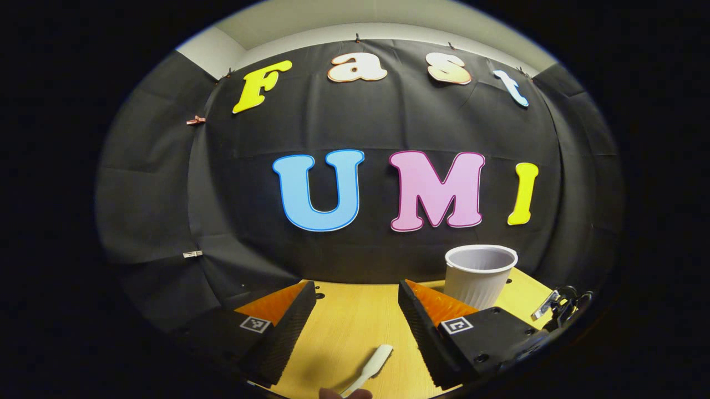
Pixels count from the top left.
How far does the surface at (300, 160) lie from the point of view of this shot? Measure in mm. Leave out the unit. 592
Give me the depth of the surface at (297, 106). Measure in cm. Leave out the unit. 57.7
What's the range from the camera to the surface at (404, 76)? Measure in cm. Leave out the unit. 52.0
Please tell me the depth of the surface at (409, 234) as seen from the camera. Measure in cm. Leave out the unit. 60.5
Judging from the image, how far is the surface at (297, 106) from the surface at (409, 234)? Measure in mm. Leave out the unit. 703
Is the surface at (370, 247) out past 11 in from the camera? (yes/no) yes
